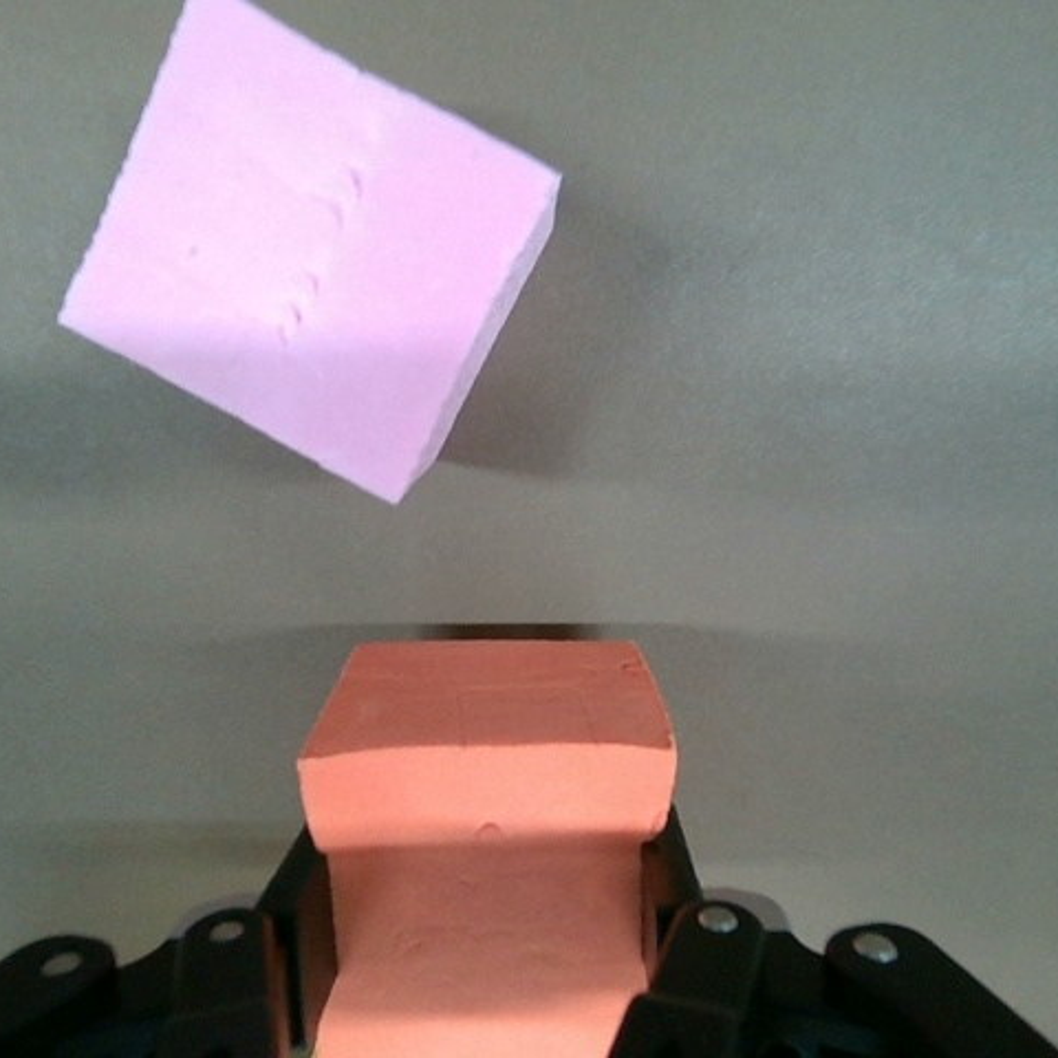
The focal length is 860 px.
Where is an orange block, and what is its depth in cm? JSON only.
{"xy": [488, 781], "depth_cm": 13.8}
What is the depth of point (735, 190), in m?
0.19
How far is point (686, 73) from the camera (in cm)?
18.8
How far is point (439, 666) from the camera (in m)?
0.17
